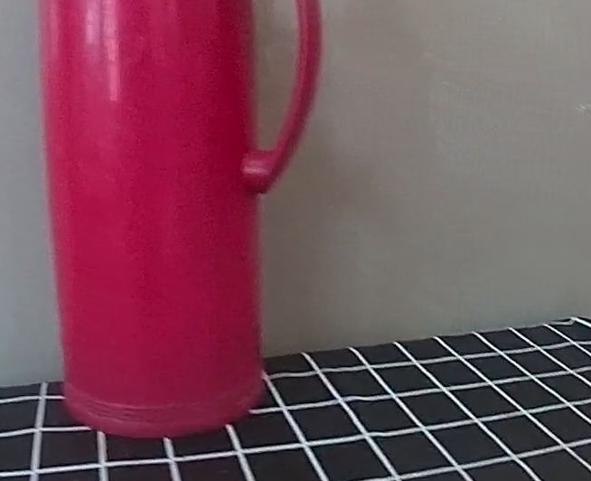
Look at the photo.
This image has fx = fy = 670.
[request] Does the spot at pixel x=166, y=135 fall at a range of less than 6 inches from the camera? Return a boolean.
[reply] false
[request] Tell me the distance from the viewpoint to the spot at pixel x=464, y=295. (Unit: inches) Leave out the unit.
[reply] 22.8
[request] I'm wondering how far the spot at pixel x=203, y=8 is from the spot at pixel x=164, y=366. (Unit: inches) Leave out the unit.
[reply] 8.1
